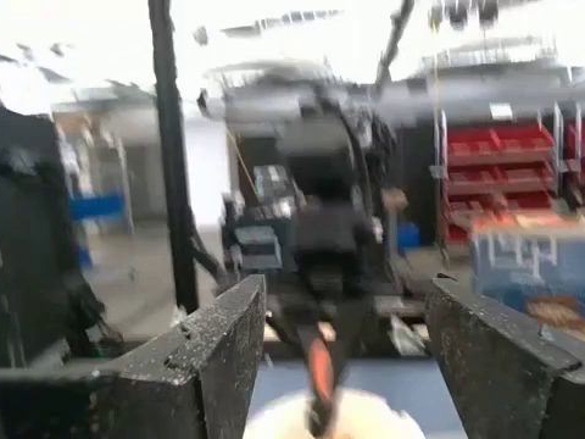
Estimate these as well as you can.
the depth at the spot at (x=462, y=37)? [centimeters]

404.2cm

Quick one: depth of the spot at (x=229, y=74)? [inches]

157.9in

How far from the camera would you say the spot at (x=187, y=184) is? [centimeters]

72.5cm

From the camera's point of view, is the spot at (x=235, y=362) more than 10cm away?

No

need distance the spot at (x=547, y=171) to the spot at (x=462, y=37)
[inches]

64.2in

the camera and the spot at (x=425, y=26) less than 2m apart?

No

